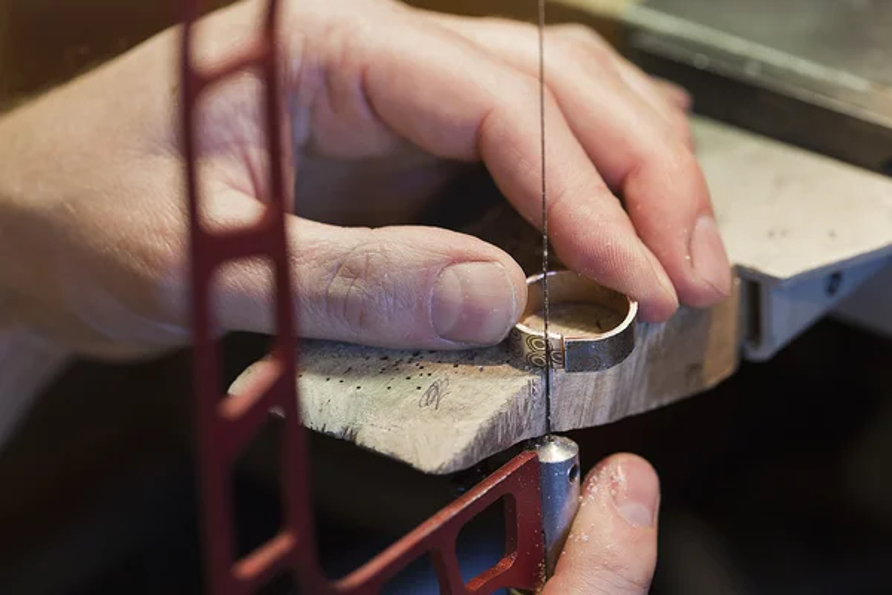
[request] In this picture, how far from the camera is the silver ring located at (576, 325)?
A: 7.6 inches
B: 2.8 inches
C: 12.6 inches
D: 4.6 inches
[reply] C
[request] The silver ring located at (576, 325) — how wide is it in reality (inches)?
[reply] 0.8 inches
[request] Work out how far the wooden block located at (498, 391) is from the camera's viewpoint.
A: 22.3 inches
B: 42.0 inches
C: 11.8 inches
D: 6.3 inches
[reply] C
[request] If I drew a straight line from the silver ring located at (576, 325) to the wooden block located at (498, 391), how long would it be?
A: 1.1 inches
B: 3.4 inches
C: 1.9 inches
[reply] A
